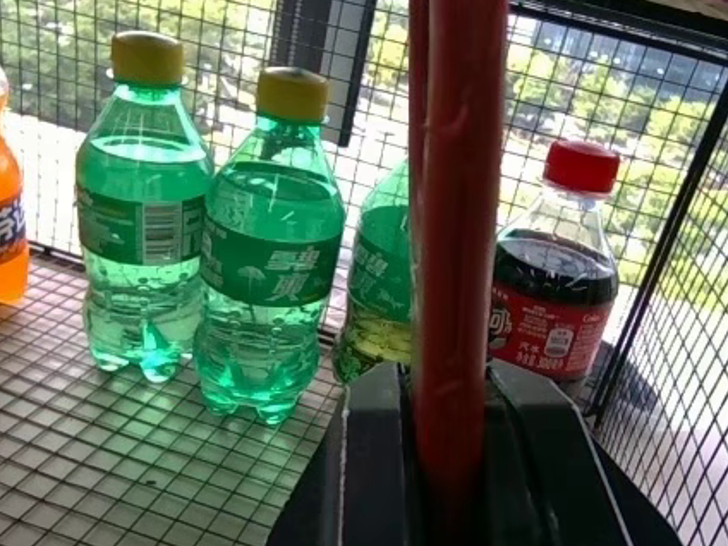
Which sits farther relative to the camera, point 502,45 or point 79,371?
point 79,371

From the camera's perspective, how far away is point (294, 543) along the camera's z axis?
0.059m

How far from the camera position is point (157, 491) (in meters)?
0.273

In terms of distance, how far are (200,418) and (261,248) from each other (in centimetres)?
9.3

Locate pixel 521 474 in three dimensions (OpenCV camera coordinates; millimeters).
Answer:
(15, 19, 64)

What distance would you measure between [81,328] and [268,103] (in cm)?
17.3

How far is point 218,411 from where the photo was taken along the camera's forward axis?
330mm

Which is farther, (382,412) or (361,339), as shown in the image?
(361,339)

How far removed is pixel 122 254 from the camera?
316 millimetres

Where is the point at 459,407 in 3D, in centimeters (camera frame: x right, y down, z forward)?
(0.9, 1.3, 6.5)

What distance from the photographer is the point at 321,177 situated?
30.6 cm

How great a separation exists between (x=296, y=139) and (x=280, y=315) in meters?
0.078

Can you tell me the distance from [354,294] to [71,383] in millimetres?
145

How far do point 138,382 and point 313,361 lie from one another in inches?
3.50

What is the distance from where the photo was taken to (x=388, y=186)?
32.0 cm

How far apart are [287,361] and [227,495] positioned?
7.0 centimetres

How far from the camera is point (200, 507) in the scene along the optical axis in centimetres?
26.9

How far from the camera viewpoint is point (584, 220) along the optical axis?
283 millimetres

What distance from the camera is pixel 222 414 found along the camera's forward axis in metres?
0.330

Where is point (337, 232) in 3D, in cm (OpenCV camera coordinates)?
(-1.2, -1.8, 31.4)
